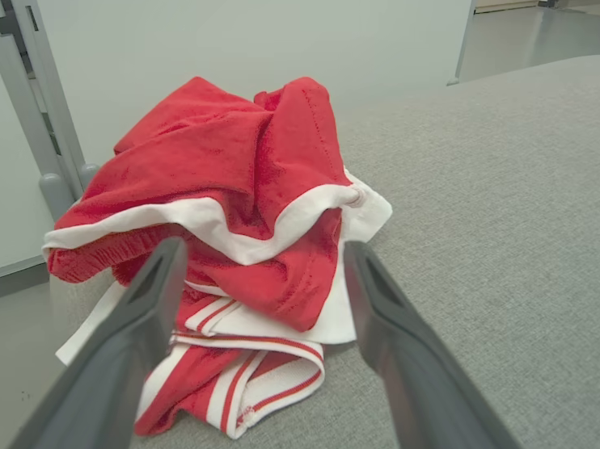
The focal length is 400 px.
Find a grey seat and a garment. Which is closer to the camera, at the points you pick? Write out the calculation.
Grey seat: at (566, 173), depth ≈ 35.4 cm
Garment: at (225, 177), depth ≈ 20.9 cm
Depths: 20.9 < 35.4
Closer: garment
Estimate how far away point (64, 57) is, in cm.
62.5
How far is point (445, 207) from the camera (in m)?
0.323
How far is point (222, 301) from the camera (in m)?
0.223
